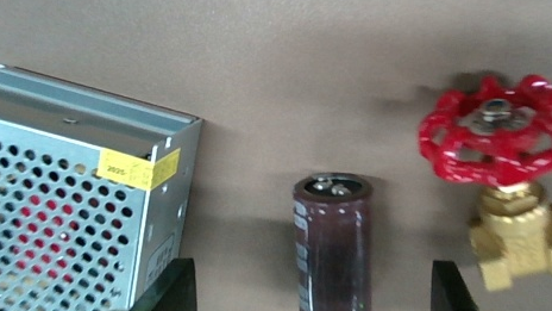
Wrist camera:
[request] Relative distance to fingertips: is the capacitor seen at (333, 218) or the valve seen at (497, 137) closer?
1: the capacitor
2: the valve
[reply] 1
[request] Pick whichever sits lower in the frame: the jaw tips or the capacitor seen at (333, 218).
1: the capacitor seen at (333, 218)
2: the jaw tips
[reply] 2
